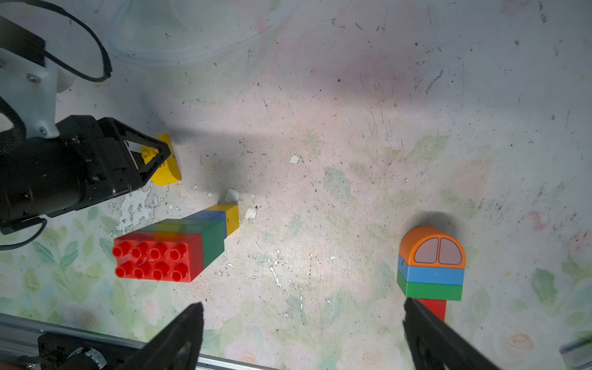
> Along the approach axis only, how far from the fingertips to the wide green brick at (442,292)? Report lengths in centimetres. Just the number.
11.1
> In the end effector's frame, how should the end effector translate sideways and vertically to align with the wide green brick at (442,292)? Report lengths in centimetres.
right by 17.0, down by 12.3
